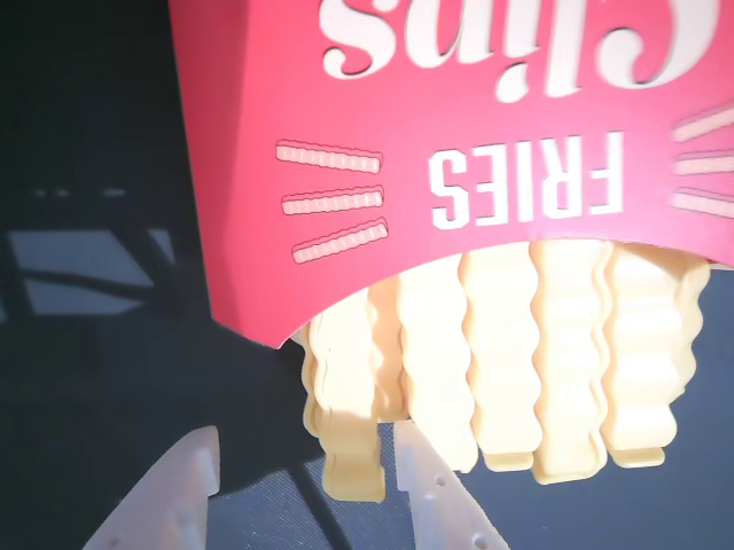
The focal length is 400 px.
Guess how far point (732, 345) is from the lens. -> Approximately 12.7 cm
